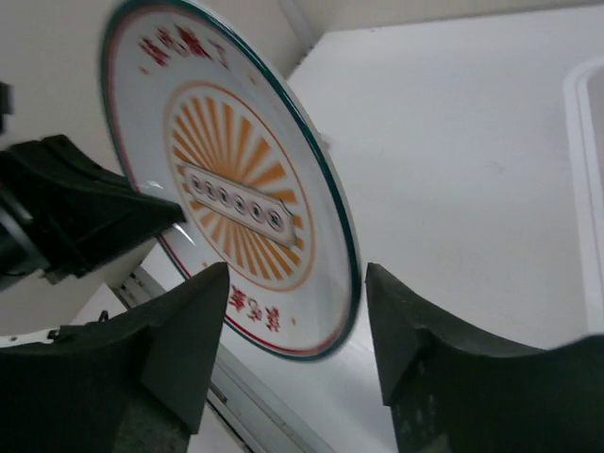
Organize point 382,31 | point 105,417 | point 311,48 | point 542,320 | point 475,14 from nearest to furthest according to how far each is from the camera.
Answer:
point 105,417 → point 542,320 → point 475,14 → point 382,31 → point 311,48

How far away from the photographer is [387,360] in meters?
0.10

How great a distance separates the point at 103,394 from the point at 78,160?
0.26m

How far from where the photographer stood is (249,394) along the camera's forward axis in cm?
46.6

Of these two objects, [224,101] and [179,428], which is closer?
[179,428]

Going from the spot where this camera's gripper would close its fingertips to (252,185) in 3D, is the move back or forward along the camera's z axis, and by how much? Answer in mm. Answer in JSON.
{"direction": "forward", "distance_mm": 33}

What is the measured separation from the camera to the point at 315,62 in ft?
2.78

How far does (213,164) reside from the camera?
7.81 inches

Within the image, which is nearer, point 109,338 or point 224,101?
point 109,338

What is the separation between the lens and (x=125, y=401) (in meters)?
0.07

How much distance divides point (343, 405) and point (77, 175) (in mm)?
338

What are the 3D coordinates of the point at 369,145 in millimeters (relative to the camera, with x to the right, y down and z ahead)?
(97, -128, 606)

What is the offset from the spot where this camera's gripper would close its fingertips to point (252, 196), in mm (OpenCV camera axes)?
(-23, -33, 38)

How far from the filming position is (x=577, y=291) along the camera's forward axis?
35.1 cm

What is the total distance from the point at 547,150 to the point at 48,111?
76.3 cm

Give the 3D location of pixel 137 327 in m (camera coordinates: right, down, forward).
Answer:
(-0.038, 0.023, 0.082)

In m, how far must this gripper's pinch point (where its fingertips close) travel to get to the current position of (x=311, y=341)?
0.06

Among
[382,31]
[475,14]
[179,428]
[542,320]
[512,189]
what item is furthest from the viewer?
[382,31]

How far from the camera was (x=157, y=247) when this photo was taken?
0.75 m

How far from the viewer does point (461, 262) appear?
42.3 centimetres

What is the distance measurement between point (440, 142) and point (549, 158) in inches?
5.63

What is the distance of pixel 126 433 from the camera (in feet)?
0.23

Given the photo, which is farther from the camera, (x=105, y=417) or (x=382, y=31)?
(x=382, y=31)

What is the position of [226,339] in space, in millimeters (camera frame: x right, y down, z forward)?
(-121, 166, 532)

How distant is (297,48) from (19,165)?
0.82 meters

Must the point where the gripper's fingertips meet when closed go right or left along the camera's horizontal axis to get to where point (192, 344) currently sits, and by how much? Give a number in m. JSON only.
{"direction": "left", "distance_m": 0.027}

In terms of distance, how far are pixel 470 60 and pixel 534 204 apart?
0.993 feet
